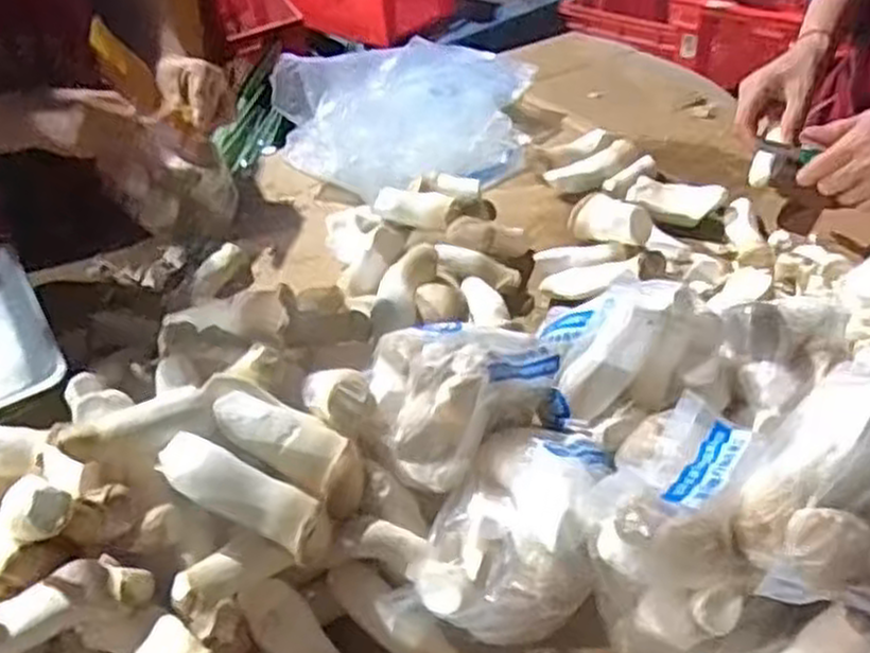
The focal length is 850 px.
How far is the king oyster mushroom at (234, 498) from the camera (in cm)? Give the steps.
Edge pixels: (163, 449), (329, 545)
Actual span: about 12.0 cm
Span in pixels = sqrt((329 - 163)^2 + (545 - 449)^2) = 192 px
Distance from the camera = focal length * actual span / span in pixels = 850 * 12.0 / 192 = 53.1 cm
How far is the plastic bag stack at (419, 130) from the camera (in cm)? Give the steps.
Edge pixels: (271, 102), (534, 72)
Actual span: about 31.6 cm
Span in pixels = sqrt((534 - 271)^2 + (102 - 72)^2) = 265 px
Distance from the camera = focal length * actual span / span in pixels = 850 * 31.6 / 265 = 101.4 cm
